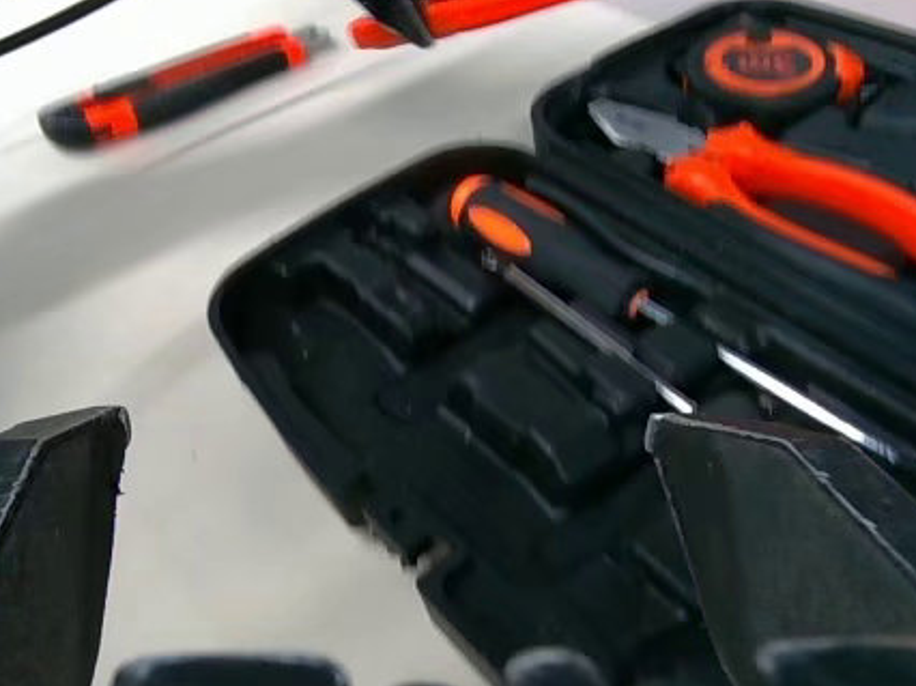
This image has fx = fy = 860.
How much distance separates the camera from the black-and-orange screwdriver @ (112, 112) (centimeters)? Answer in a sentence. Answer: Seen from the camera, the black-and-orange screwdriver @ (112, 112) lies at a depth of 40.5cm.
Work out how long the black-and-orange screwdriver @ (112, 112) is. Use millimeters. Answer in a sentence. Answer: At its longest, the black-and-orange screwdriver @ (112, 112) measures roughly 151mm.
